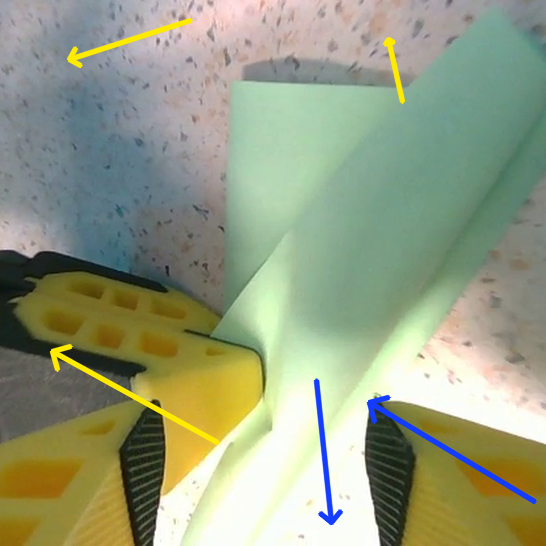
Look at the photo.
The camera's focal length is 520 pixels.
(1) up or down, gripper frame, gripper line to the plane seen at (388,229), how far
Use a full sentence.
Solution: In the end effector's frame, the plane seen at (388,229)'s up/down displacement from the approach line is 2.5 cm up.
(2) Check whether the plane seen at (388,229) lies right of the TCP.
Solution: Yes.
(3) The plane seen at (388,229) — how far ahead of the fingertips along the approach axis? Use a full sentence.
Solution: The plane seen at (388,229) lies ahead of the gripper tips, along the gripper axis, by 2.9 cm.
